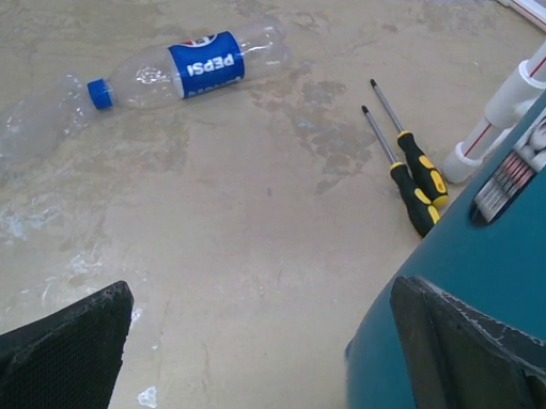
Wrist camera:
[request] If something struck the bottle seen at (170, 73) on its left as seen in the photo, would the bottle seen at (170, 73) move toward the middle or the edge of the frame?
[reply] The middle.
[request] If you covered the left half of this photo with your hand, would most of the bottle seen at (170, 73) still be visible?
[reply] No.
